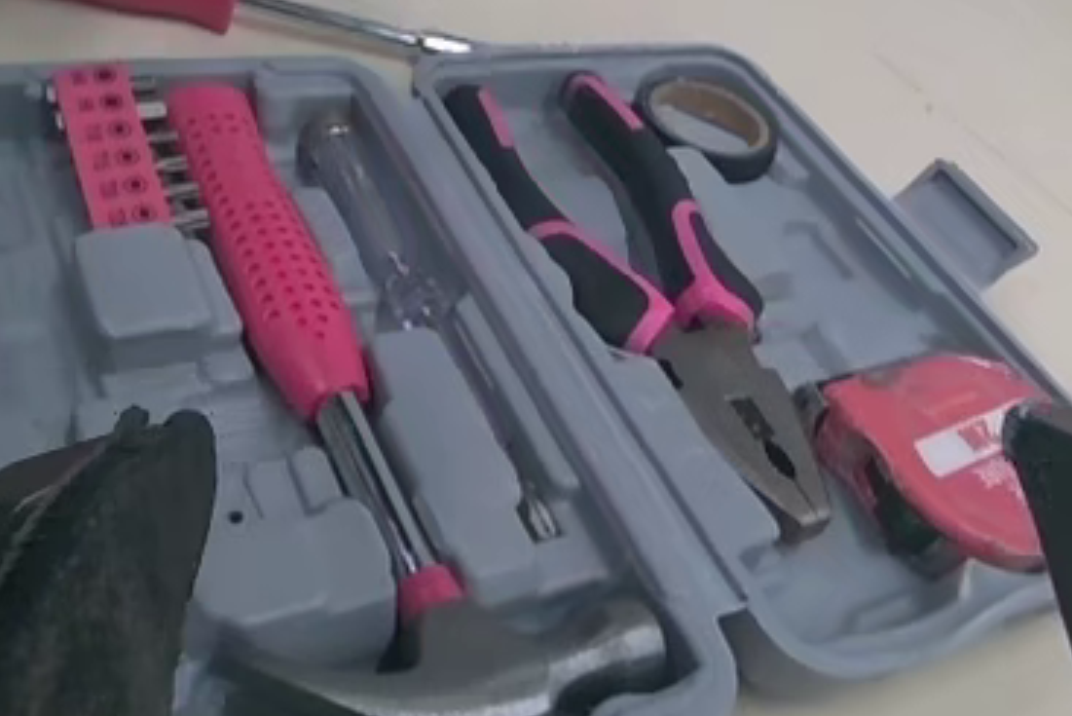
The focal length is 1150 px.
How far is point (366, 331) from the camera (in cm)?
24.8
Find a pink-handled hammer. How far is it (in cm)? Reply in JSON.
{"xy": [287, 249], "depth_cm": 24.4}
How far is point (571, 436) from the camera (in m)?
0.232
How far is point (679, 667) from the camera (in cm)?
20.5
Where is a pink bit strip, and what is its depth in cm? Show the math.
Pixel: (97, 121)
Edges: (75, 160), (147, 138)
Size in the image = √((147 − 75)² + (160 − 138)²) = 75 px
Actual size ≈ 1.7 cm
Depth = focal length × actual size ÷ size in the image = 1150 × 1.7 ÷ 75 = 26.1 cm
